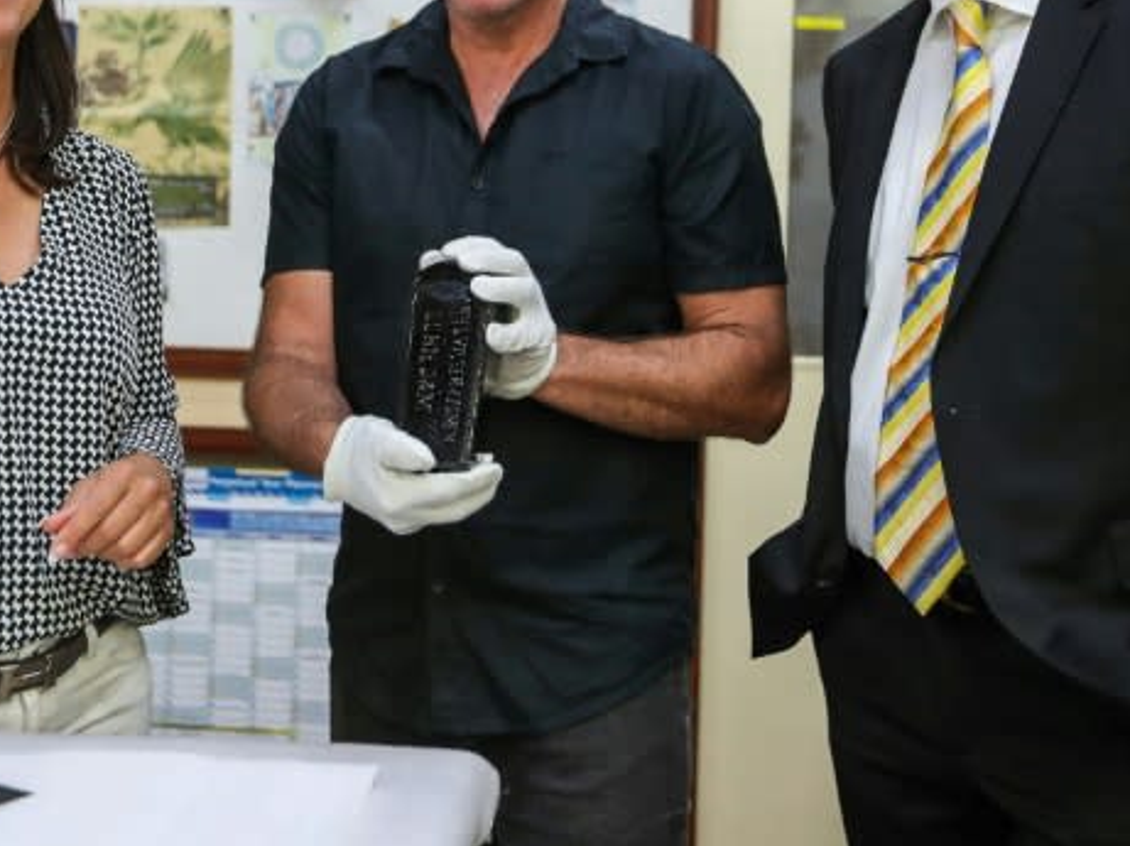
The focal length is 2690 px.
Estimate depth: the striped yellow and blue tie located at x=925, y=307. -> 2.291m.
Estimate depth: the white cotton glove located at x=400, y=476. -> 2.317m.
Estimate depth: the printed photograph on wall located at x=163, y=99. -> 3.738m.
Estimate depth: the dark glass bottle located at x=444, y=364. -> 2.306m.
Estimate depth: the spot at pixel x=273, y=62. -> 3.732m.
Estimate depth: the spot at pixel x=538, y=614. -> 2.500m.
